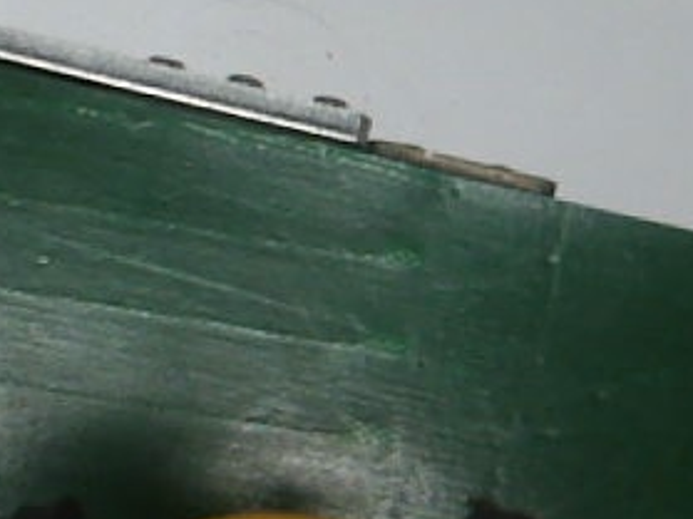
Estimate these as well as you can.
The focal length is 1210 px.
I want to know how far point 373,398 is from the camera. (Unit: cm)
20 cm.
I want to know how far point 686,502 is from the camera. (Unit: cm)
20 cm.
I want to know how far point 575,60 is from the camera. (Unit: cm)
29 cm.
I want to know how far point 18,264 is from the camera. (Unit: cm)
19 cm.
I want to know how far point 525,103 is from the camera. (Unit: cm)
28 cm.
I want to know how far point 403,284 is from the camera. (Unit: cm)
20 cm.
